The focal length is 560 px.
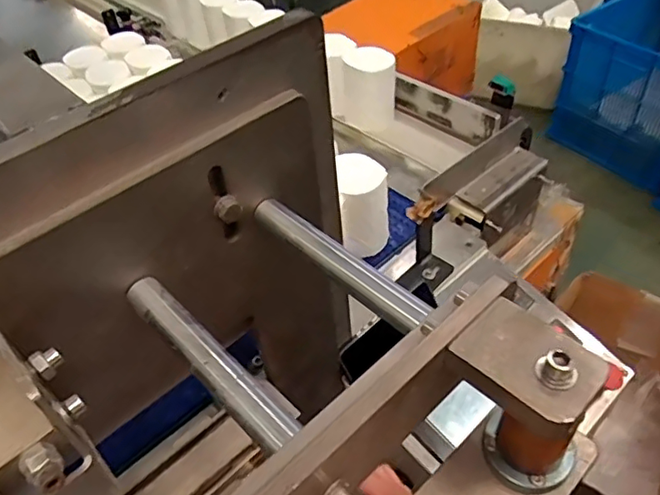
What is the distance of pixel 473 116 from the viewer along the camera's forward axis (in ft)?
3.24

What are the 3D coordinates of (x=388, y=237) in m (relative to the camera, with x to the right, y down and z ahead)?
(0.090, -0.015, 0.864)

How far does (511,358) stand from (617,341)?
1.22 m

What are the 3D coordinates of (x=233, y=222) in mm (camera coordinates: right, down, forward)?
(-72, -19, 420)

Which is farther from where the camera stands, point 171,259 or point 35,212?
point 171,259

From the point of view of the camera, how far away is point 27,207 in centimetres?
32.6

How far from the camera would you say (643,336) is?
132.4 cm

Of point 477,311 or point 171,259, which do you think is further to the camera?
point 171,259

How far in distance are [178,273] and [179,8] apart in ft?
3.63

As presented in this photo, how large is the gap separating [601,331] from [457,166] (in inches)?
28.85

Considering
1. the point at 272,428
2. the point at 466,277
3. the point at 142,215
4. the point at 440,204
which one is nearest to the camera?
the point at 272,428

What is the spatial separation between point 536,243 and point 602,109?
1.53 meters

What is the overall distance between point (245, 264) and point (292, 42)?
0.18 meters

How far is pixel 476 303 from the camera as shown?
32.9 cm

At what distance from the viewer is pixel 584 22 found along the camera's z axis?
2.16 metres

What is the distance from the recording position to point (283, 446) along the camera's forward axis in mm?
306

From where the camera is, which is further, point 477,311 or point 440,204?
point 440,204

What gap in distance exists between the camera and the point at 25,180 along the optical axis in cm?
32.4

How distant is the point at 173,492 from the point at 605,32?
217.5 cm

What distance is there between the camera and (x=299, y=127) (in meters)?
0.44

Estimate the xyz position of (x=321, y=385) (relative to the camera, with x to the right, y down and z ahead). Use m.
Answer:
(-0.010, 0.162, 0.663)

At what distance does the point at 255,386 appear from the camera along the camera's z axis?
1.091 feet

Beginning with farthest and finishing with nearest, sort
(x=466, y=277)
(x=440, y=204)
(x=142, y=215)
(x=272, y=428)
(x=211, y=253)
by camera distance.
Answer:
1. (x=440, y=204)
2. (x=466, y=277)
3. (x=211, y=253)
4. (x=142, y=215)
5. (x=272, y=428)
